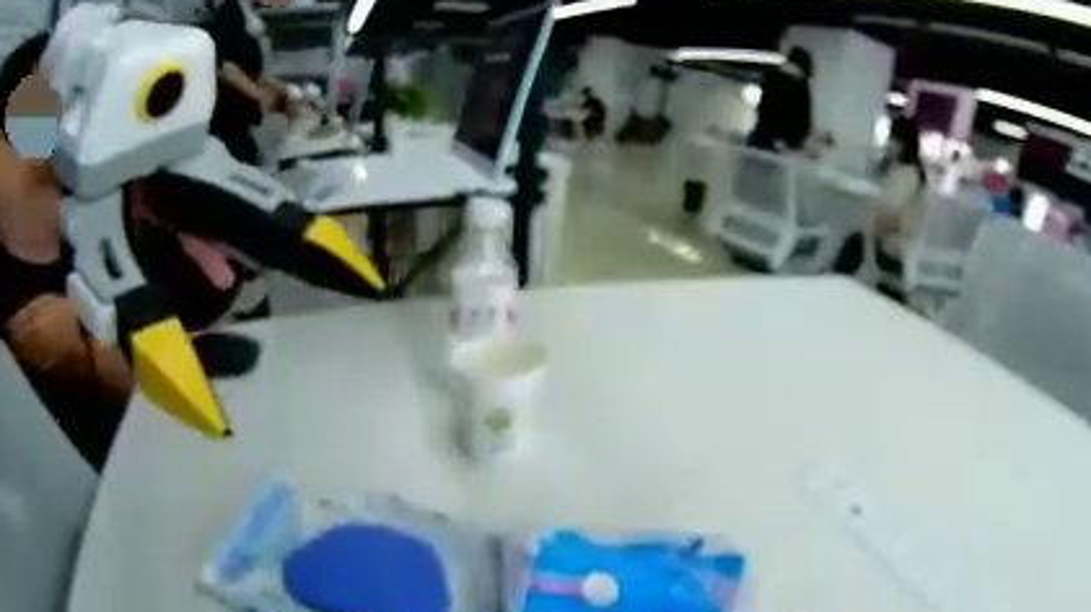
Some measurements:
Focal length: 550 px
[request] Let's figure out how wide the paper cup is. Roughly is fine. Say it as you would aloud.
[reply] Five centimetres
[request] Give an estimate of the overall length of the paper cup. Roughly is fine. Say it as you would aloud.
[reply] Nine centimetres
[request] Give me the range from the camera to the plastic bottle. Roughly is fine. Say it as you would aloud.
[reply] Forty-four centimetres
[request] Tell me how far it is between the plastic bottle at (483, 270) and the paper cup at (501, 369). Roughly is fine. Say it as you would aloud.
[reply] Ten centimetres
